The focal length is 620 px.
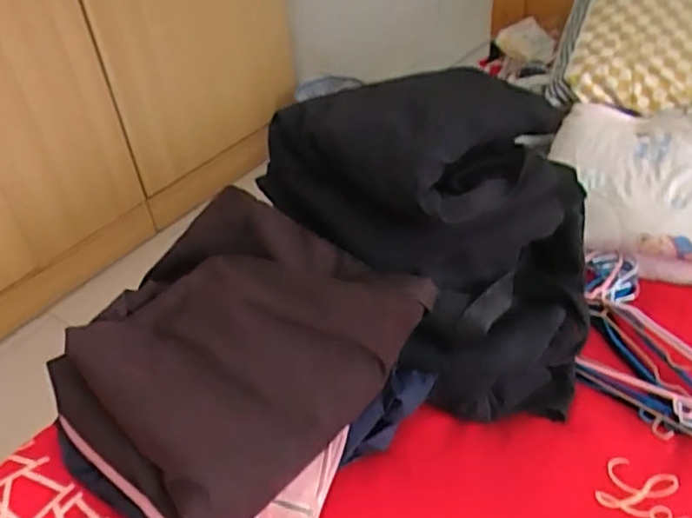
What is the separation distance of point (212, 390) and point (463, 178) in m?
0.380

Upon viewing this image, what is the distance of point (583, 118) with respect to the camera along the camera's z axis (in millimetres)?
1130

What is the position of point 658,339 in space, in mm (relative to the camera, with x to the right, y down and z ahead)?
(425, 109, 842)

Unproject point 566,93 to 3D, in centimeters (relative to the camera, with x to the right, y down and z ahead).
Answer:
(44.2, -33.2, 124.2)

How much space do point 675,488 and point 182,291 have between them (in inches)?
23.46

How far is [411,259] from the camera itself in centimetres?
79.4

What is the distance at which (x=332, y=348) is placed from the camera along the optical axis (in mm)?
679

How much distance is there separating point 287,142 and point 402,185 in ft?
0.582

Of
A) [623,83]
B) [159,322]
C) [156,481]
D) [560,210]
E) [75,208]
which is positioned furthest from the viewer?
[75,208]

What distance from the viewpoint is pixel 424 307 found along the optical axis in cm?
72.5

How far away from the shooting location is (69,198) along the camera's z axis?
5.343 ft

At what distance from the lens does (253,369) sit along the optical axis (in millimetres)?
659

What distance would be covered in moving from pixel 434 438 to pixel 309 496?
0.174m

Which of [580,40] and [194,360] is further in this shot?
[580,40]

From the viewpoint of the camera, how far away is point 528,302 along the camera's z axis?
84.5 centimetres

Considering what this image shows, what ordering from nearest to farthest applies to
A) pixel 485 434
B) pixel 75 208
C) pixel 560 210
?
pixel 485 434 < pixel 560 210 < pixel 75 208

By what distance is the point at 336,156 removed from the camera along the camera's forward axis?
729 mm

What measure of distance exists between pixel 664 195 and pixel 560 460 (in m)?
0.454

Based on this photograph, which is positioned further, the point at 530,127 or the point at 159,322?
the point at 530,127

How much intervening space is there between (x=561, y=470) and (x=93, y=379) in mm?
525

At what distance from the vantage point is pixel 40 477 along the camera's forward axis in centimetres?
74.9

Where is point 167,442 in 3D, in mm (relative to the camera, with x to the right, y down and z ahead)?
(-169, 174, 585)

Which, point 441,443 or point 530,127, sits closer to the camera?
point 441,443
